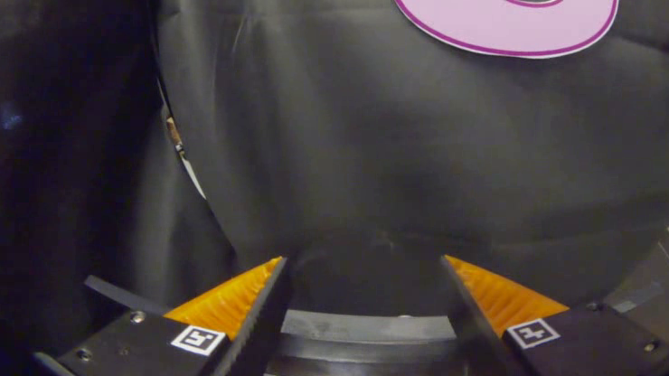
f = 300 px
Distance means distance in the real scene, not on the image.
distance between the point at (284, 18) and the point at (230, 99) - 111 mm
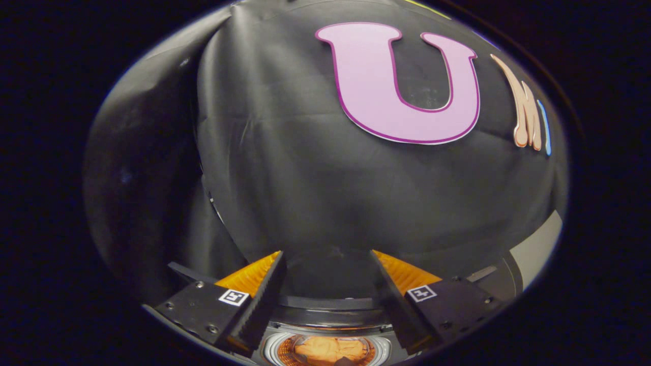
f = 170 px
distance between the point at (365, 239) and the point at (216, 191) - 327 mm
